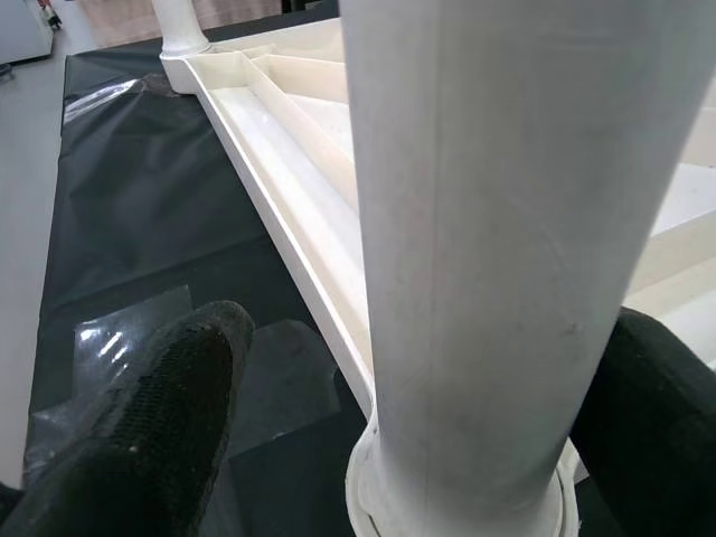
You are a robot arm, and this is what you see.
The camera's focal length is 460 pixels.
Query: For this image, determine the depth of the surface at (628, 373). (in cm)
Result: around 6.9 centimeters
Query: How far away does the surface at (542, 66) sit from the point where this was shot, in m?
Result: around 0.044 meters
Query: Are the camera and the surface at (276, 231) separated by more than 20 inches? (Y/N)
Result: N
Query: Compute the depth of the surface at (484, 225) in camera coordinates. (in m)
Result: around 0.051 meters
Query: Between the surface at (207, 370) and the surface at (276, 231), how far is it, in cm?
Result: around 17.2 centimeters
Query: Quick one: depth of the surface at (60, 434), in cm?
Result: around 18.9 centimeters
